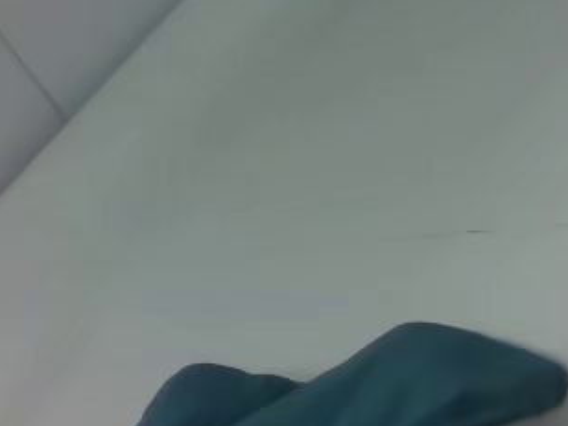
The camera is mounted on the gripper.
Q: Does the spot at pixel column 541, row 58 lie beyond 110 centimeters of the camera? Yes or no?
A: no
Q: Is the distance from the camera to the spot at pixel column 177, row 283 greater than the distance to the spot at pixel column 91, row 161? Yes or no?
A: no
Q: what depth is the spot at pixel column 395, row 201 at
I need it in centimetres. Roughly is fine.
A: 63 centimeters
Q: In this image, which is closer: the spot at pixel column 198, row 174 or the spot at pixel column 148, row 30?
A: the spot at pixel column 198, row 174
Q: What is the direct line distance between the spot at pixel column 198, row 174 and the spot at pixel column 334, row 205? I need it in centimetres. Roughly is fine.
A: 19 centimeters
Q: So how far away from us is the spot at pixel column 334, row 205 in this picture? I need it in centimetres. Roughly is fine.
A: 66 centimeters
